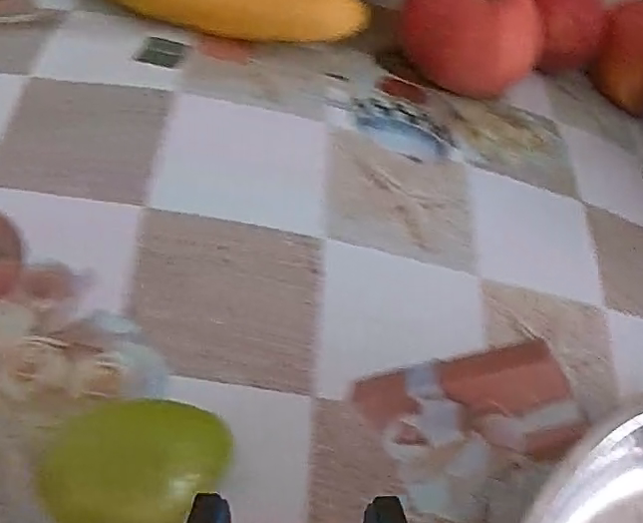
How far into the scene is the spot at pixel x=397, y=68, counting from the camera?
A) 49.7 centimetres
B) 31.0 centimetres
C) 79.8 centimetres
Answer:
B)
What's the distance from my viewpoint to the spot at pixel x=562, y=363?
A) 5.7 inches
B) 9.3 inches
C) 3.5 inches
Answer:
B)
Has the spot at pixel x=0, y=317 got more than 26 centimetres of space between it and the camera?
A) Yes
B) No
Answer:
B)
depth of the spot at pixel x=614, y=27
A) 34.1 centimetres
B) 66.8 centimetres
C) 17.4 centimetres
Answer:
A)
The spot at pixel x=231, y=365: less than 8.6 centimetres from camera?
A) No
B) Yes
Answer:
A)
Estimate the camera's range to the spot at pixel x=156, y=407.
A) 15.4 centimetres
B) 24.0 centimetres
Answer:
A)
